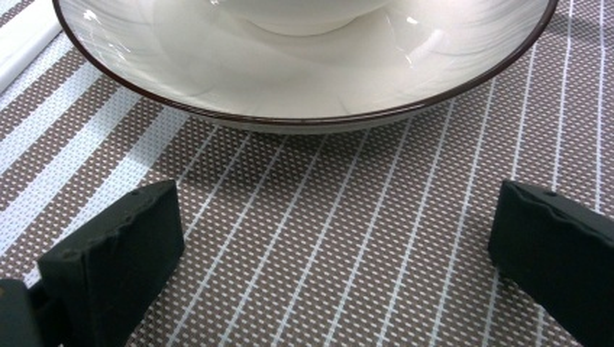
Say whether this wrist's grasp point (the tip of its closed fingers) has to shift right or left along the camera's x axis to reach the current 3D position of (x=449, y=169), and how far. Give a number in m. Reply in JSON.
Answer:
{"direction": "right", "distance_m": 0.040}

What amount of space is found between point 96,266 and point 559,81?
0.16m

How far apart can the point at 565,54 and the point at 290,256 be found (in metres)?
0.14

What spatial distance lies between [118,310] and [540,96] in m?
0.15

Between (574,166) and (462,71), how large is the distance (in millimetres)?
51

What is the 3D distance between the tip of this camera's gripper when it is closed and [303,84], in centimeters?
4.1

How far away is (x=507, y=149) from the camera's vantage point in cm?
11.0

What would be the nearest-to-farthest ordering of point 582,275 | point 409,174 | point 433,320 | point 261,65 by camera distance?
1. point 582,275
2. point 433,320
3. point 409,174
4. point 261,65

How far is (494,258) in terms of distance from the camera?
9.2 cm

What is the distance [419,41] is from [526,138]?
54 mm

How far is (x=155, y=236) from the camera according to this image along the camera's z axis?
0.07 m

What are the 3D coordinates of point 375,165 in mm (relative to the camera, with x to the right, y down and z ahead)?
(24, -3, 107)

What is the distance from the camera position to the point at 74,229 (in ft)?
0.32

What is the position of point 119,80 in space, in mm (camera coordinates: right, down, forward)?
(-50, -25, 84)

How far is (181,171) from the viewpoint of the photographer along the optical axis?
107 millimetres

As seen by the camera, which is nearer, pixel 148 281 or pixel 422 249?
pixel 148 281

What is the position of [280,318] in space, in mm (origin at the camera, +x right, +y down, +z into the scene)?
(-7, 40, 86)

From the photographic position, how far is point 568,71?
12.6cm

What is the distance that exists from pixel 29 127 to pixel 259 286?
0.344 feet

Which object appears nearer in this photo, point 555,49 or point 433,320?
point 433,320

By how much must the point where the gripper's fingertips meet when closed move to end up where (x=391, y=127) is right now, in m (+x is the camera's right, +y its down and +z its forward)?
(0.022, -0.023, 0.002)

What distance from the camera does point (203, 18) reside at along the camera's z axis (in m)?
0.14

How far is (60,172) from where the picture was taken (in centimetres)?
10.7

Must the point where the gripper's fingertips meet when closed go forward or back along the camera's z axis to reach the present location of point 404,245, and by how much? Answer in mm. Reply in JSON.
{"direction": "back", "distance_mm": 17}

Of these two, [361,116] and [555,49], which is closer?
[361,116]

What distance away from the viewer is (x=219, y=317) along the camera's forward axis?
0.283ft

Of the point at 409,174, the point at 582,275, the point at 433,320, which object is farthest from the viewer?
the point at 409,174
